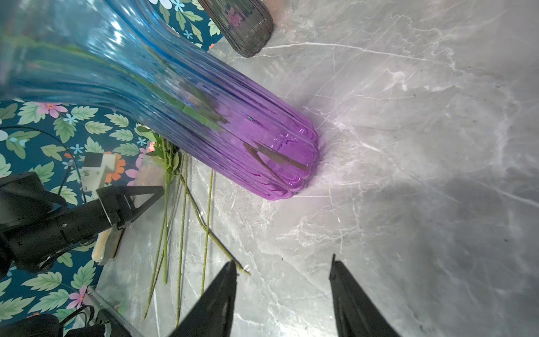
Distance from the fingertips to the blue-and-purple vase at [262, 146]: 0.098 meters.
